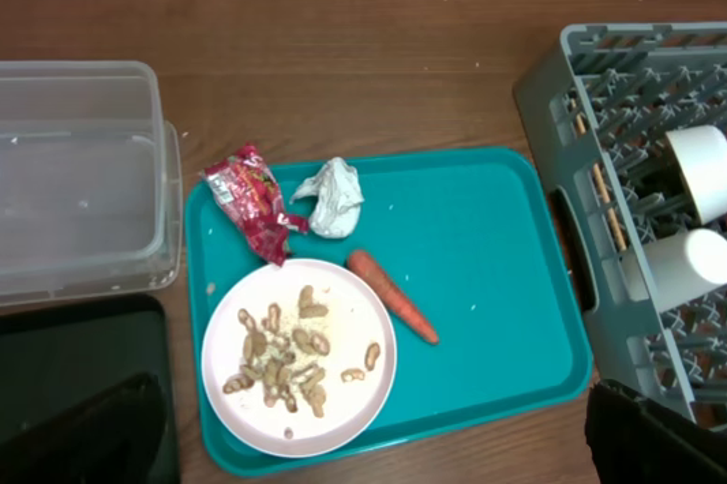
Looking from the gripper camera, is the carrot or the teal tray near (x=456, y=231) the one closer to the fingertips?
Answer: The carrot.
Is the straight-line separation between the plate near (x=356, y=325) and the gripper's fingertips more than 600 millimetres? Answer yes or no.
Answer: No.
